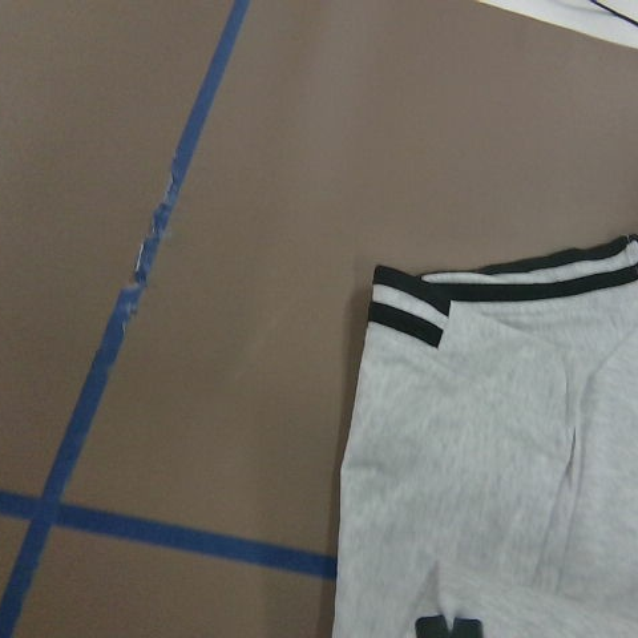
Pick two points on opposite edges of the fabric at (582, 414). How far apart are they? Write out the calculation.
Actual size ≈ 20.8 cm
Endpoints: (582, 251), (582, 604)
Apparent size = 604 - 251 = 353 px
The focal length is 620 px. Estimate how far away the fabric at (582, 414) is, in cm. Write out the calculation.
Depth = focal length * actual size / apparent size = 620 * 20.8 / 353 = 36.5 cm
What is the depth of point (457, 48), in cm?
44.7
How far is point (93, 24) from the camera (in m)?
0.392
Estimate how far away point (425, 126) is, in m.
0.414
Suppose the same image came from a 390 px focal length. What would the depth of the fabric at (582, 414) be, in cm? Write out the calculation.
Depth = focal length * actual size / apparent size = 390 * 20.8 / 353 = 23.0 cm
